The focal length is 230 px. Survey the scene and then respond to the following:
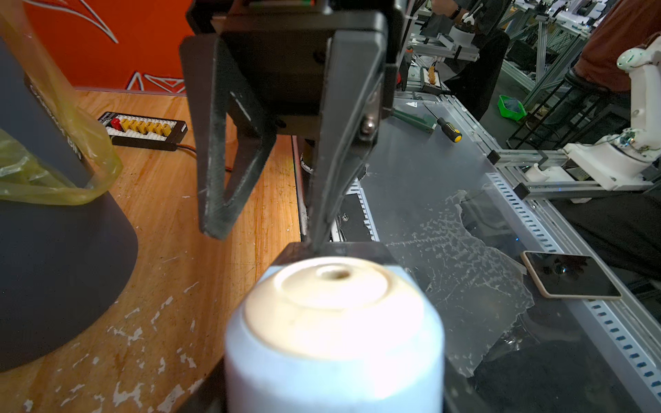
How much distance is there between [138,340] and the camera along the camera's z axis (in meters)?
0.259

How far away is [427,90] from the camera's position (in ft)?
2.571

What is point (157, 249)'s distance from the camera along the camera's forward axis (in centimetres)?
32.2

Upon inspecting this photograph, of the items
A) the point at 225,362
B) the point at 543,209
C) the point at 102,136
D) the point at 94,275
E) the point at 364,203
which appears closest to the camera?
the point at 225,362

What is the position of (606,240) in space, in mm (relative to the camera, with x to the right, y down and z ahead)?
(635, 89, 539)

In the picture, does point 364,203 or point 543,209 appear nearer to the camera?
point 364,203

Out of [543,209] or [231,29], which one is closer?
[231,29]

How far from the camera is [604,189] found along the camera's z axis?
568 mm

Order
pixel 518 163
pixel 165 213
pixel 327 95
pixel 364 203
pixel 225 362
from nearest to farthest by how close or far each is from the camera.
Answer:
pixel 225 362 < pixel 327 95 < pixel 165 213 < pixel 364 203 < pixel 518 163

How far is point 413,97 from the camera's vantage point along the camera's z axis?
2.446 feet

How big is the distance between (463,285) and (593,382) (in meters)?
0.188

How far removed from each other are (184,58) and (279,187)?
1.080ft

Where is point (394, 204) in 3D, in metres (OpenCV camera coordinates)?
(0.117, 0.008, 0.450)

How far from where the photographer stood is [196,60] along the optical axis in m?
0.101

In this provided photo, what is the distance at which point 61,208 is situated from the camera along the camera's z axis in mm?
189

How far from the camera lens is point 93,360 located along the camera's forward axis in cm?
24.3

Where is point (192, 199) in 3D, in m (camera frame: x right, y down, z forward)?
(-0.233, 0.000, 0.380)

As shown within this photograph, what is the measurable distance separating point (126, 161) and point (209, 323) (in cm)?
32.1

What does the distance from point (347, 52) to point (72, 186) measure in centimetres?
24.4

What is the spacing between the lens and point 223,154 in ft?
0.335

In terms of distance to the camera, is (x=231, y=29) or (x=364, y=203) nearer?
(x=231, y=29)

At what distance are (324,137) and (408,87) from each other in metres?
0.799

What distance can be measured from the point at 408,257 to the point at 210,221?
0.346 m
